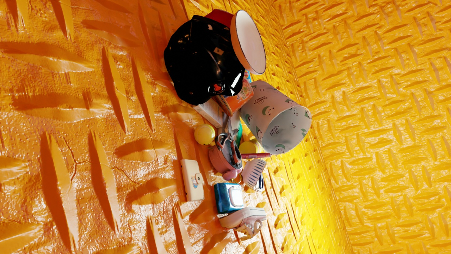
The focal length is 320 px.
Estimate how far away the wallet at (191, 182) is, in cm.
90.5
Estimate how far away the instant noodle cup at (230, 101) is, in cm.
115.9
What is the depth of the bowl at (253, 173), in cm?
122.0
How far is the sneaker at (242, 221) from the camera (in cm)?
102.8
